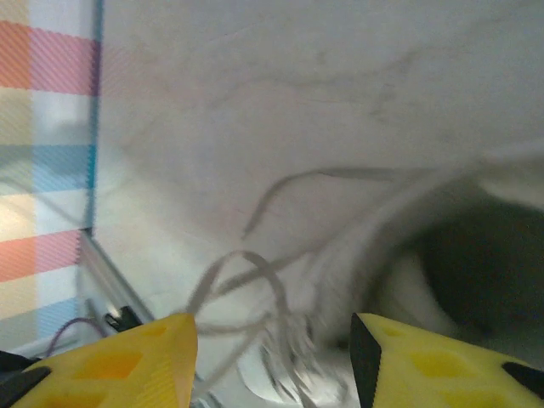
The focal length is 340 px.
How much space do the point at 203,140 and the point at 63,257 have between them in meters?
0.50

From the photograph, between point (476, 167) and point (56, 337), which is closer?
point (476, 167)

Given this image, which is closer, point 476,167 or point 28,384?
point 28,384

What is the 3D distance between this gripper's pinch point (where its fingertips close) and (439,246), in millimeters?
144

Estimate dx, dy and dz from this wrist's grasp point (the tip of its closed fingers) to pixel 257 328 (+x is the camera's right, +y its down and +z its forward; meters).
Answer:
(-0.011, 0.083, 0.227)

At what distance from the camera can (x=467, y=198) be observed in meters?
0.18

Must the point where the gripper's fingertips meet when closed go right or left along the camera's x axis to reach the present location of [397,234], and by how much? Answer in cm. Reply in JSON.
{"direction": "right", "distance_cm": 8.1}

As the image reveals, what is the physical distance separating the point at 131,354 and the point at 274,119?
228 mm

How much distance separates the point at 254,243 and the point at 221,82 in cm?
15.3

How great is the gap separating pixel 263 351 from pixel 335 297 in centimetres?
11.0

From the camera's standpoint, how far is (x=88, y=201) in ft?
2.11

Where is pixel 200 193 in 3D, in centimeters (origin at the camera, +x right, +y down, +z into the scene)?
(-7.3, -1.3, 35.8)

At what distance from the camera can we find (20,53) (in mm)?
473

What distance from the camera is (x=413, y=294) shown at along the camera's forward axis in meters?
0.21

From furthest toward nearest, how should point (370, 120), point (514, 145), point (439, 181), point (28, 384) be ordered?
point (370, 120), point (439, 181), point (514, 145), point (28, 384)

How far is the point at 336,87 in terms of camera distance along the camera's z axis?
0.23 m

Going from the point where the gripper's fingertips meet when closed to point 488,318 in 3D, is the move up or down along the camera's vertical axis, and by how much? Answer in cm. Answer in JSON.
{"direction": "down", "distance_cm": 2.8}

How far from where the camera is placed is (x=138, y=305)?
1.658 feet

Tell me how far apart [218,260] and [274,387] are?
132mm

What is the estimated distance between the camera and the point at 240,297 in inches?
13.06

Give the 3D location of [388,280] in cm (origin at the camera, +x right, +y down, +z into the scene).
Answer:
(8.0, 5.0, 22.1)

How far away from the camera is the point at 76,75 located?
532 mm

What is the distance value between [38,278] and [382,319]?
0.74 m

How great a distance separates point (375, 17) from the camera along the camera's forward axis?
0.673 ft

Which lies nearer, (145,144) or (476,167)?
(476,167)

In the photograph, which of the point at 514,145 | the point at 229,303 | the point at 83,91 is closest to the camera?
the point at 514,145

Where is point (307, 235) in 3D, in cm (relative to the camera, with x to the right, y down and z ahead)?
(3.1, 2.4, 26.4)
